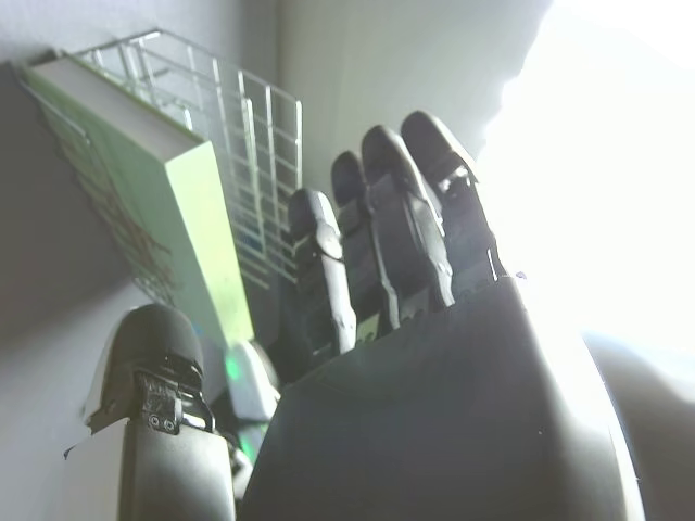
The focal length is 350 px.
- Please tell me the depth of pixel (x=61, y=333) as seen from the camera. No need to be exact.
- I'd estimate 35 cm.
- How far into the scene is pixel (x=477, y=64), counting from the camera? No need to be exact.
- The camera is 37 cm from pixel (x=477, y=64).
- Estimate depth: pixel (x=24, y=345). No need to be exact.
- About 32 cm.
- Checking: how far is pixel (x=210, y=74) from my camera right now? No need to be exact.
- 35 cm.
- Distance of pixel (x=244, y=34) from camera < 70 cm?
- Yes.
